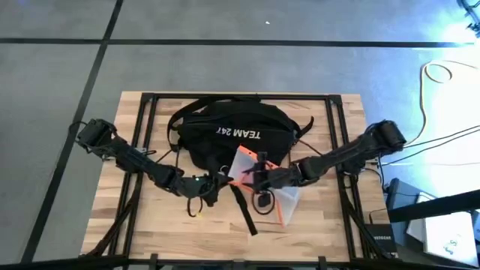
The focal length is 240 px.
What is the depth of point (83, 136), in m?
0.67
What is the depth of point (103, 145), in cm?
72.9
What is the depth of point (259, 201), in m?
0.81
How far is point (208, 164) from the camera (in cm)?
81.5
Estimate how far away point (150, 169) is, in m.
0.74
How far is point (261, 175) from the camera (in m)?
0.76
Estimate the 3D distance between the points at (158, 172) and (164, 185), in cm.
4.8
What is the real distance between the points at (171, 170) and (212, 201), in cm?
16.7
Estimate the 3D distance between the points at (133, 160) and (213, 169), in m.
0.24
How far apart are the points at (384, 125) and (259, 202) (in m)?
0.45
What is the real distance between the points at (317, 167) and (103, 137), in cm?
64.9
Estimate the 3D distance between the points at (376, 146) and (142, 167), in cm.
68.1
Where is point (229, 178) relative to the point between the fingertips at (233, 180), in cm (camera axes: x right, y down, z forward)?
-1.4, -0.7, -0.7
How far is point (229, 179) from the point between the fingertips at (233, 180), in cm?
2.2
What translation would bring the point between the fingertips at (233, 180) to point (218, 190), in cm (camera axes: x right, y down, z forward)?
-5.1, 2.6, -4.2
